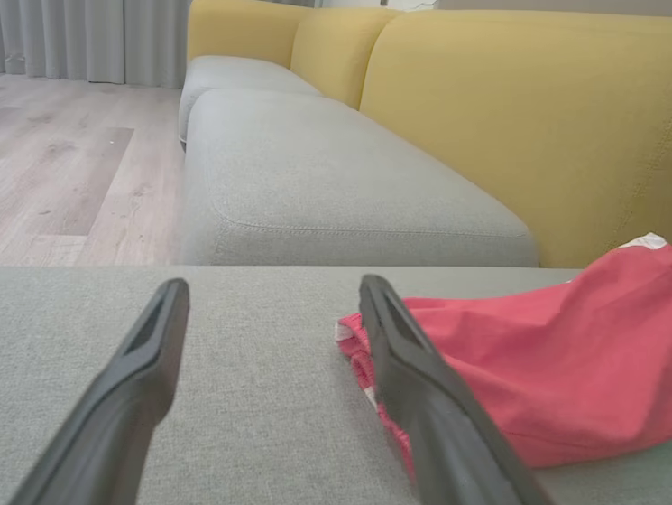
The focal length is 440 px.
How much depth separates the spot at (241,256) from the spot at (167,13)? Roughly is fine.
Roughly 253 cm

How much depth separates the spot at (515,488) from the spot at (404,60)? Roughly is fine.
Roughly 127 cm

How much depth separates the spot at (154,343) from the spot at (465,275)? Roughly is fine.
Roughly 41 cm

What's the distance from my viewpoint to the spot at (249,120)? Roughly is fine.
Roughly 102 cm

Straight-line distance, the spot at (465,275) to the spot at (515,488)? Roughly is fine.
Roughly 44 cm

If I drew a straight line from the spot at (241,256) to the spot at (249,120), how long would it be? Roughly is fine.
Roughly 53 cm

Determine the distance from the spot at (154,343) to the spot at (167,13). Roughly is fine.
Roughly 376 cm

